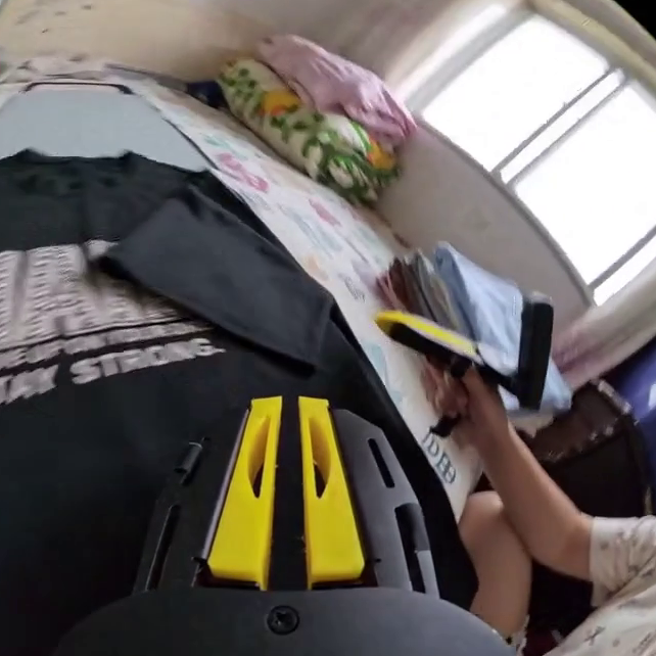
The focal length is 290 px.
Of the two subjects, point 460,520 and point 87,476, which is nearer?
point 87,476

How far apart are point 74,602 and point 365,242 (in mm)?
1182

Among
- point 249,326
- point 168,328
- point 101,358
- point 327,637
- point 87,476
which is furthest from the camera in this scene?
point 249,326

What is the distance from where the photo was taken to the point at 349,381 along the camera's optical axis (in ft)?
1.27

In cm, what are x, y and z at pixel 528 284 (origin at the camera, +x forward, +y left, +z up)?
(139.9, -109.8, 28.9)

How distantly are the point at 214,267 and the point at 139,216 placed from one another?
0.14 metres

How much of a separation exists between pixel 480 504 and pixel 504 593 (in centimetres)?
18.7

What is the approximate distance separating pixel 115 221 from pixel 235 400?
290mm

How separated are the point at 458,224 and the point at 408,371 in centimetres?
133.8

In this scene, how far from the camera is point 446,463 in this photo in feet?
1.62

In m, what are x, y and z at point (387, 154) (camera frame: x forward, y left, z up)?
(1.575, -0.370, 1.034)

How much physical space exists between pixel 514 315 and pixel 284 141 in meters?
1.24

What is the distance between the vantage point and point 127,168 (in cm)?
39.5

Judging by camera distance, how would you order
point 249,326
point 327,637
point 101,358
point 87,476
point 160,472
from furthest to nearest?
point 249,326 → point 101,358 → point 160,472 → point 87,476 → point 327,637

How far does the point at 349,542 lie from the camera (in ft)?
0.19

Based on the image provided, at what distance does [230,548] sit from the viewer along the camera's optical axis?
52 mm

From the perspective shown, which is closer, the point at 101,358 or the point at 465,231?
the point at 101,358

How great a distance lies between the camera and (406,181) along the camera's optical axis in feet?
5.59

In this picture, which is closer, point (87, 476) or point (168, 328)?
point (87, 476)

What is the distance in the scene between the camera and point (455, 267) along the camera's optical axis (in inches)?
28.45

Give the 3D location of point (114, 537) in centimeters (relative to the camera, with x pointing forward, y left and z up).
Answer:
(11.9, 14.0, -13.2)

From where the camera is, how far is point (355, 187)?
5.159ft

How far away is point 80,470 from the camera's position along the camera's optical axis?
5.20 inches
